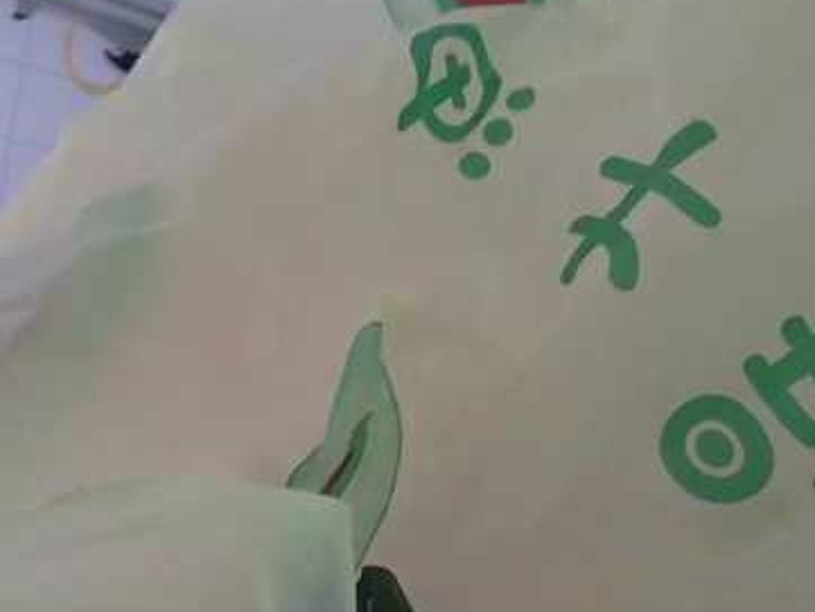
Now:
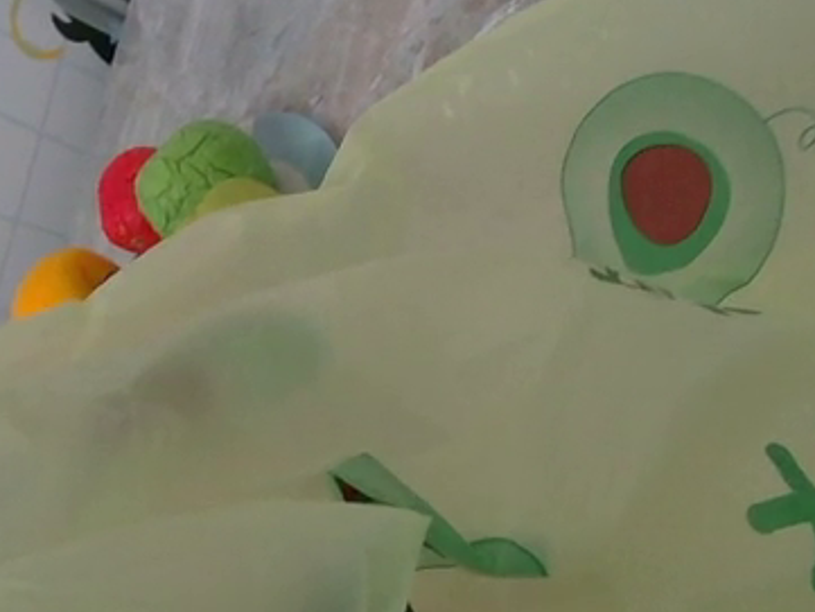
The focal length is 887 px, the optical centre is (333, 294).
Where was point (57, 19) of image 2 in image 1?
[110, 54]
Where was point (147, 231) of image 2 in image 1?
hidden
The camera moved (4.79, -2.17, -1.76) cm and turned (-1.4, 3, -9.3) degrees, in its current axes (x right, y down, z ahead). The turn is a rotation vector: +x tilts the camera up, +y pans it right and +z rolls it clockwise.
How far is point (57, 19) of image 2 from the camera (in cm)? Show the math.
Match in image 1: (110, 54)
Lens distortion: small
With the camera's turn undone = (110, 54) rotated by (1.4, -3, 9.3) degrees = (103, -10)
Shift in x = 103 - 57 = 46 px
Pixels from centre = 103 - 333 = -230 px
Depth = (focal length * move right - pixels from centre * move ahead) / shift = (887 * 4.79 - (-230) * (-1.76)) / 46 = (4248.73 - 404.8) / 46 = 3843.93 / 46 = 83.6 cm
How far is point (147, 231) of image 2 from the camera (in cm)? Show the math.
Match in image 1: hidden, so can't triangulate
Depth by eye ≈ 52.0 cm
